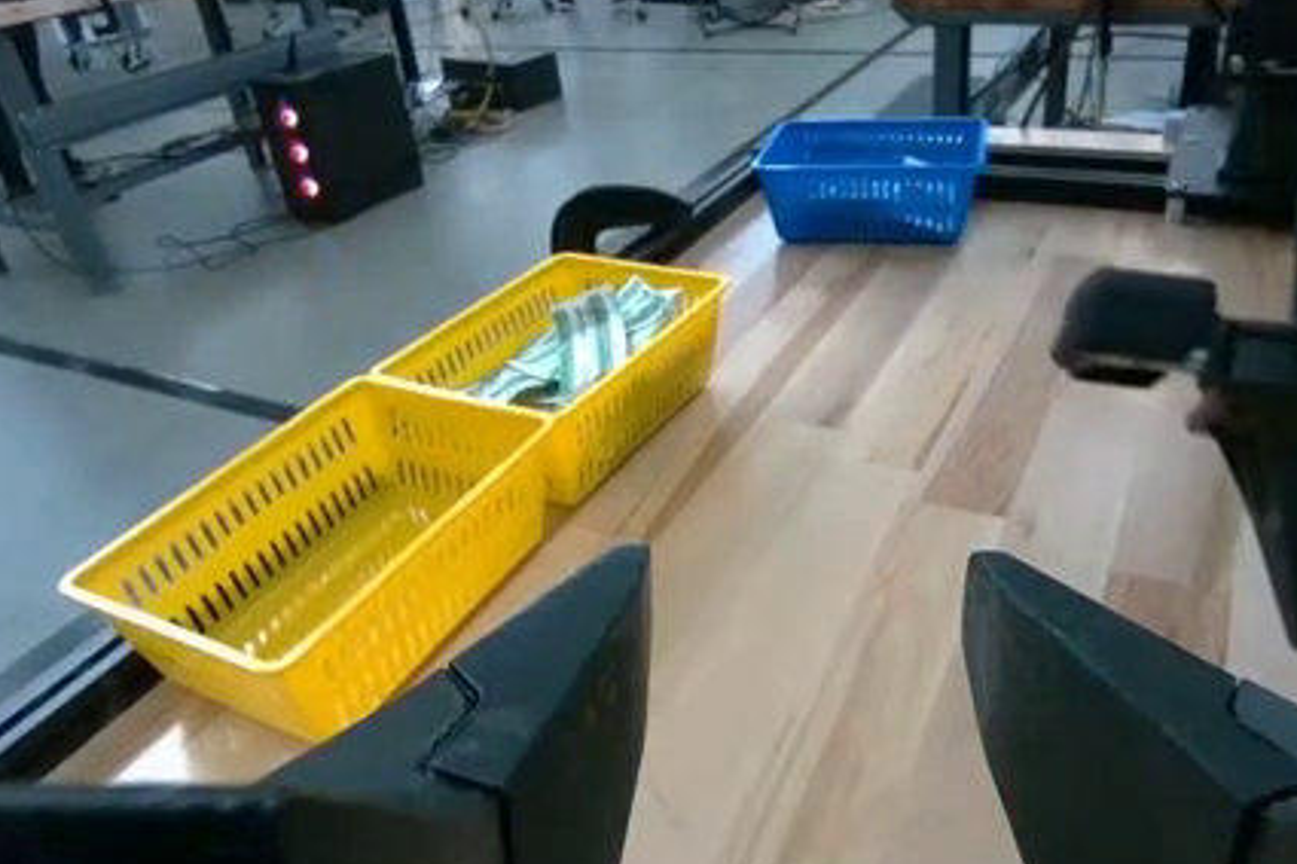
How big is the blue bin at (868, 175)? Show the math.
True size ≈ 14.2 cm
Edges: (761, 181), (975, 181)
Size in pixels = 975 - 761 = 214 px
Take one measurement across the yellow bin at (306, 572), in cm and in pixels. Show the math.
True size ≈ 16.3 cm
Edges: (170, 676), (541, 418)
Size in pixels = sqrt((541 - 170)^2 + (676 - 418)^2) = 452 px
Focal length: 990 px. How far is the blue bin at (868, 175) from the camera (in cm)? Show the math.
Depth = focal length * true size / size in pixels = 990 * 14.2 / 214 = 65.7 cm
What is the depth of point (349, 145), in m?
3.475
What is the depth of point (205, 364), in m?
2.576
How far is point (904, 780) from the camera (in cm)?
31.2
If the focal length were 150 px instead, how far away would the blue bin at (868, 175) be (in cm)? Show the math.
Depth = focal length * true size / size in pixels = 150 * 14.2 / 214 = 10.0 cm
